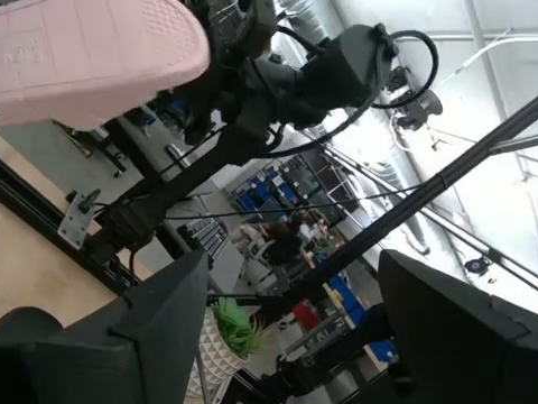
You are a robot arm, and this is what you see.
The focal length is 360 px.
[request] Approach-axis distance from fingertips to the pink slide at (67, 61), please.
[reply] Approximately 17 cm.
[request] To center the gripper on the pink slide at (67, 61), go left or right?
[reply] Looks like left.
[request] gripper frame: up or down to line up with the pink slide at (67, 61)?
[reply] Move up.
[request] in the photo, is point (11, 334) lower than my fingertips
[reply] Yes.
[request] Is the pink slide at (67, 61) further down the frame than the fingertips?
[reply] No.
